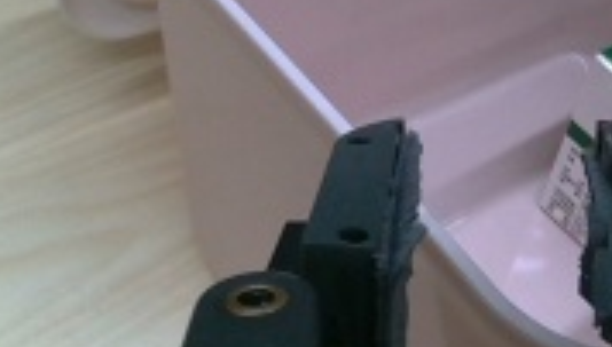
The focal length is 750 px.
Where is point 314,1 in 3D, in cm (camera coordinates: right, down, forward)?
(0.3, -5.3, 22.9)

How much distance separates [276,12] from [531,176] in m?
0.124

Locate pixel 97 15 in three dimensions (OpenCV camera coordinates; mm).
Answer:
(-75, -58, 288)

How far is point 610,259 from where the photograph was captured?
0.274 ft

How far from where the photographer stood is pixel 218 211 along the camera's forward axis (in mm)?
213

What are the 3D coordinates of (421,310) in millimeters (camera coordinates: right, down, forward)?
(17, 19, 105)

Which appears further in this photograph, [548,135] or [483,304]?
[548,135]

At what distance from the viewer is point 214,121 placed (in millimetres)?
184

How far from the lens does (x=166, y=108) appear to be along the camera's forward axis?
0.998 ft

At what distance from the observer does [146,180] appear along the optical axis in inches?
10.98

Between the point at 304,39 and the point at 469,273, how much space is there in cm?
16.2

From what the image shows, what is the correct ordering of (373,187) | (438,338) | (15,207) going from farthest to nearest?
(15,207) → (438,338) → (373,187)

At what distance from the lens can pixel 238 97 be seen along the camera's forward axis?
156 mm

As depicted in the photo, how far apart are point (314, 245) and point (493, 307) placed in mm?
24

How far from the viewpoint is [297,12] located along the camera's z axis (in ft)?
0.747

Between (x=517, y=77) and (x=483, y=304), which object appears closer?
(x=483, y=304)

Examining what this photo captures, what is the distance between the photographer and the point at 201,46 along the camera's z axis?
6.57 inches

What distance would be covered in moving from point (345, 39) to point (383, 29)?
0.053 ft

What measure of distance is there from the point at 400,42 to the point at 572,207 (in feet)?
0.282

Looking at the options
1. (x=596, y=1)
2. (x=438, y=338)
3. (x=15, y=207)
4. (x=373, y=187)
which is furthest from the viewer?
(x=596, y=1)

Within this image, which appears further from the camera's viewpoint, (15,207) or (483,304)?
(15,207)

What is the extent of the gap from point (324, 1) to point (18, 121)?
0.132 meters

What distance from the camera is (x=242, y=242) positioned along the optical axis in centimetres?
20.6
